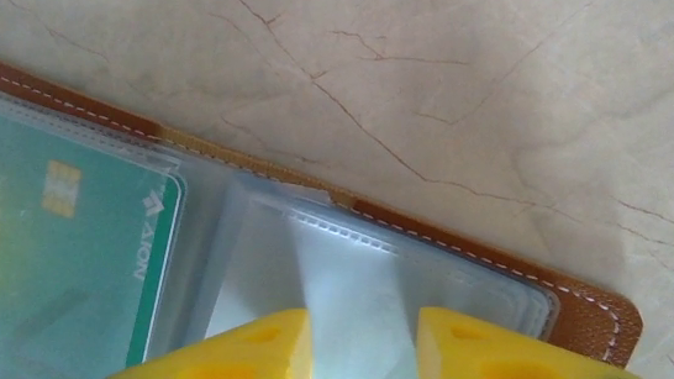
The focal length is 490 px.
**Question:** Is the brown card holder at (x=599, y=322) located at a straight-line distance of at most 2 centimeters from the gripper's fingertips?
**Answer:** No

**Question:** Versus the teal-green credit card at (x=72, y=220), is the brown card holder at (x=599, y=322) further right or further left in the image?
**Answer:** Right

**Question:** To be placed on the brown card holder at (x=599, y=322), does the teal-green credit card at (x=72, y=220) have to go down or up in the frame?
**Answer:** Down

